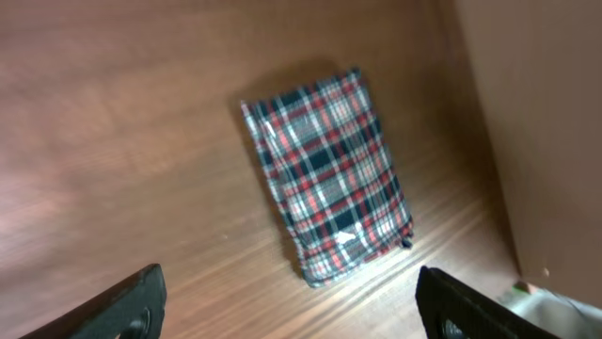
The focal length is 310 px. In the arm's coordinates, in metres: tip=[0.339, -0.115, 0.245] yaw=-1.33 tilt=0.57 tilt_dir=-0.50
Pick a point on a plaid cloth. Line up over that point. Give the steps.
Plaid cloth: at (314, 126)
Where the gripper would land: (204, 196)
Error right in the image ≈ 0.107 m
Error up in the image ≈ 0.077 m
Image right, in the arm's axes = (cos(yaw), sin(yaw)) = (cos(-1.33), sin(-1.33)) = (0.238, -0.971)
Image up, in the arm's axes = (-sin(yaw), cos(yaw)) = (0.971, 0.238)
Move = error right × image right + error up × image up = 0.107 × (0.238, -0.971) + 0.077 × (0.971, 0.238) = (0.100, -0.086) m
New position = tip + move = (0.339, -0.115) + (0.100, -0.086) = (0.439, -0.201) m
Distance to move = √(0.100² + (-0.086)²) = 0.132 m
Lined up before moving (within 0.02 m)? 0.132 ≥ 0.02, so no
